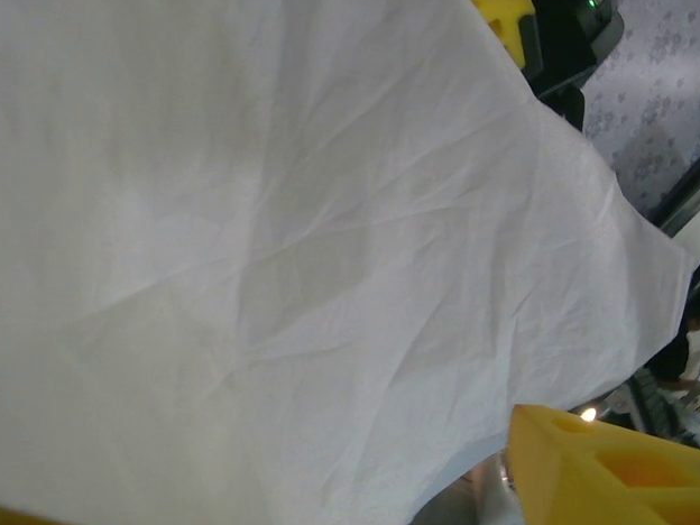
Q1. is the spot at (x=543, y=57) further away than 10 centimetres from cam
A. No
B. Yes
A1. B

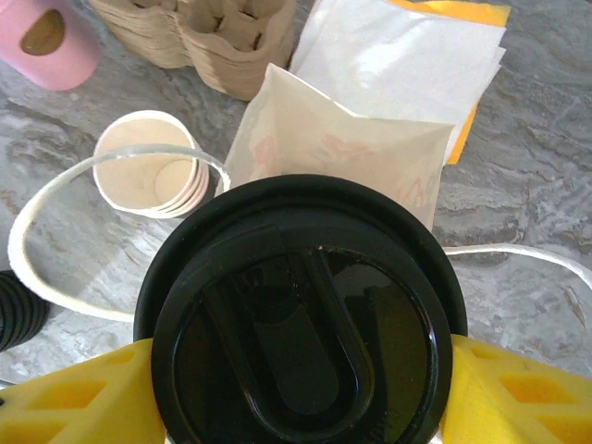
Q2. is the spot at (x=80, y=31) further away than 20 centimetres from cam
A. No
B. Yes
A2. B

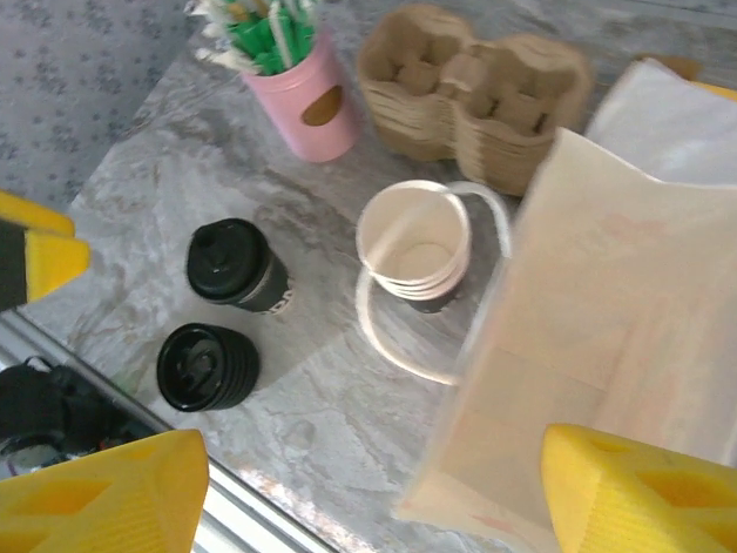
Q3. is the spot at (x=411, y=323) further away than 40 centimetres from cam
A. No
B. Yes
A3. B

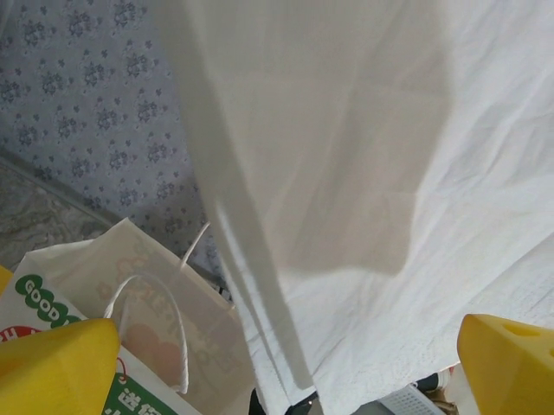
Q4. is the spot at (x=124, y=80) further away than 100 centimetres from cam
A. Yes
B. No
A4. B

